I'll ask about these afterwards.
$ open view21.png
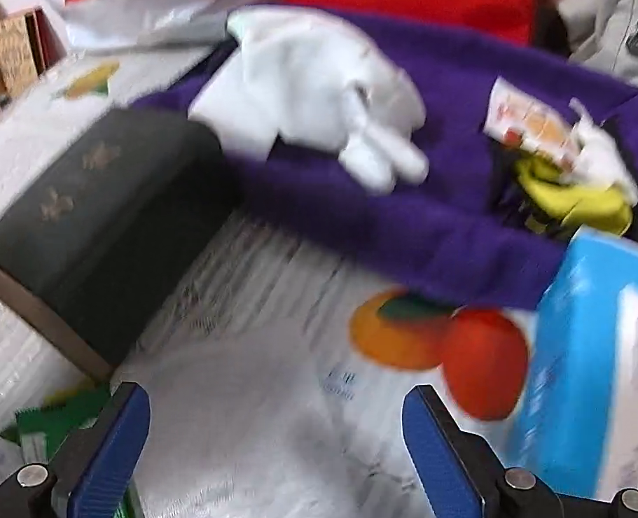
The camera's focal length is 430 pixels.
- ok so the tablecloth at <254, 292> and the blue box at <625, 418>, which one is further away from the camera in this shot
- The tablecloth is deeper.
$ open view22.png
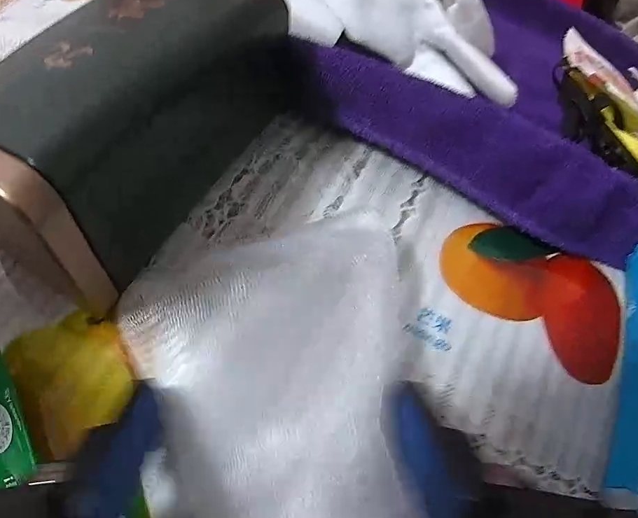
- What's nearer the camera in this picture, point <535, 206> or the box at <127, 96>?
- the box at <127, 96>
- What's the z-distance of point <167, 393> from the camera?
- Close to 117 mm.
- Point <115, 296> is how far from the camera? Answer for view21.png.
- 164 mm or so.
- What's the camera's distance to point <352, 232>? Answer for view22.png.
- It's about 153 mm away.
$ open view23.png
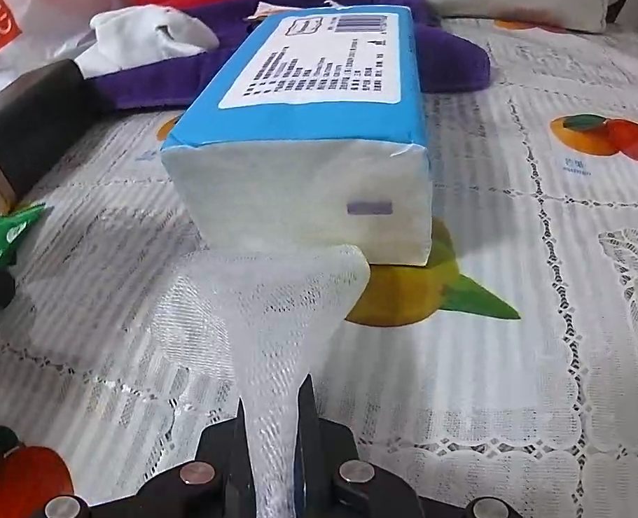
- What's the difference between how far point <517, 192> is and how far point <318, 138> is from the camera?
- Roughly 55 mm.
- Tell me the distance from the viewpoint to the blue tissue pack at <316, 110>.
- The camera is 135 mm from the blue tissue pack at <316, 110>.
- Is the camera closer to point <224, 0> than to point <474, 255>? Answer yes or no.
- no
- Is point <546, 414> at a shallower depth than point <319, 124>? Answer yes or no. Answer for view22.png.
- yes
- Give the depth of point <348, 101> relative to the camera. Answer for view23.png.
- 136 mm.
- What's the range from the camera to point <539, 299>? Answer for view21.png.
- I'd say 179 mm.
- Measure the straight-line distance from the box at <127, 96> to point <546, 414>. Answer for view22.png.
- About 157 mm apart.
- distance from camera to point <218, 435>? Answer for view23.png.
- That's 87 mm.
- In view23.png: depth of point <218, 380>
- 133 mm or so.
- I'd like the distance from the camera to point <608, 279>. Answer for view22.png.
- 152 mm or so.
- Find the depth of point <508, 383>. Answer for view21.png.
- It's about 170 mm away.
